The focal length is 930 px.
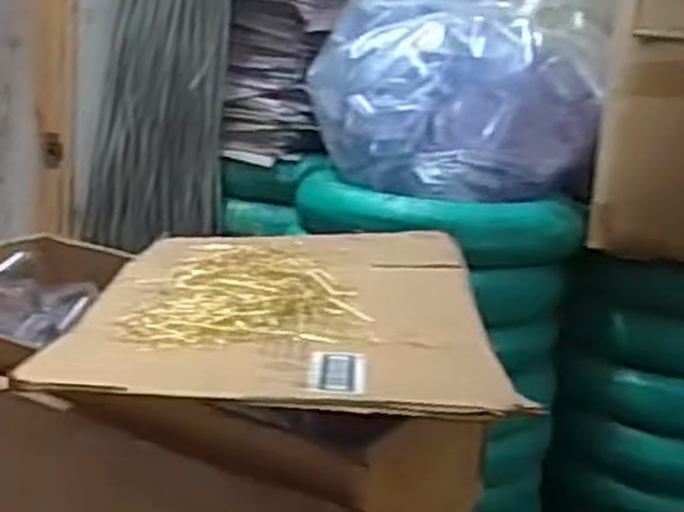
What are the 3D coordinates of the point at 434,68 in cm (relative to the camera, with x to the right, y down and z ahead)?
(13.6, -28.3, 142.8)

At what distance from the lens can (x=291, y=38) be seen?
5.644ft

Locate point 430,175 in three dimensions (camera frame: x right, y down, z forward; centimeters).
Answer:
(13.2, -12.2, 143.3)

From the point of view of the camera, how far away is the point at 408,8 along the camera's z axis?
1.550m

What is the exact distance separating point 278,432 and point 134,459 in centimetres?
15.1

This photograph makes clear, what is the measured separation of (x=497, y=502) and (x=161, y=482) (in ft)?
3.269

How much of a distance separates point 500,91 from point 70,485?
0.896 metres

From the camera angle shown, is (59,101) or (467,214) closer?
(467,214)

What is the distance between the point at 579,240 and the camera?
1442mm

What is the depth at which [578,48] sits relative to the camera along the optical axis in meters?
1.575

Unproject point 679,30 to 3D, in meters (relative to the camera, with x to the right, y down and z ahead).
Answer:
(0.489, -0.329, 1.426)

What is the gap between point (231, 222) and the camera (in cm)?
175.6

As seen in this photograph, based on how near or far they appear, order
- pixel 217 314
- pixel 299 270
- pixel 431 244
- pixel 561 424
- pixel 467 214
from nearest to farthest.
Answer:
pixel 217 314
pixel 299 270
pixel 431 244
pixel 467 214
pixel 561 424

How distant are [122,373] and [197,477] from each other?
13.4 cm

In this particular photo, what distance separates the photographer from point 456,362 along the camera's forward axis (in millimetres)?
743

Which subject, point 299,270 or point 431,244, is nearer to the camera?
point 299,270

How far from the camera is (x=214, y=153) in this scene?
173.4 centimetres

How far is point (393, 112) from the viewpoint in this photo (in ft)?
4.775

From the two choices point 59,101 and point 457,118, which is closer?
point 457,118

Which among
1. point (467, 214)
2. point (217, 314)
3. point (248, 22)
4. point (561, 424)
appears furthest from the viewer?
point (248, 22)

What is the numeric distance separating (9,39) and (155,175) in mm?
364

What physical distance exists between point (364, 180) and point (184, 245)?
0.492 meters

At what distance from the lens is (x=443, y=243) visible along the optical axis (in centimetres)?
109.1
